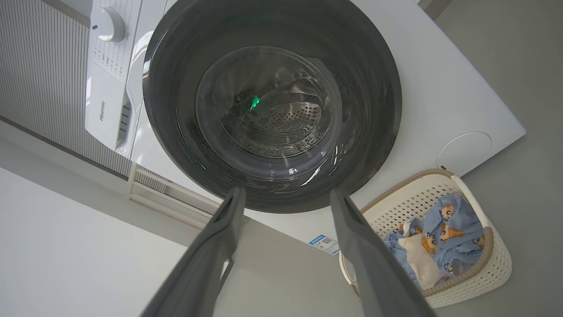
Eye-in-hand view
How far back from the lens is the door seen at (176, 110)?
A) 43 cm
B) 26 cm
Answer: A
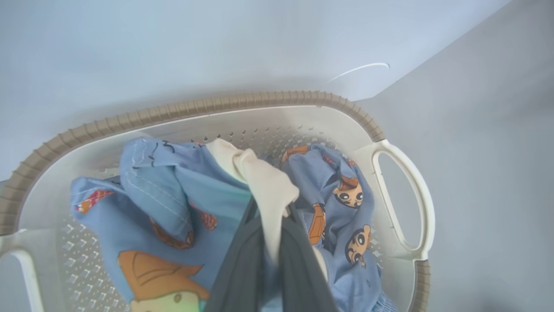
How far back from the lens is the spot at (437, 153)?
A) 42 cm
B) 24 cm
Answer: A
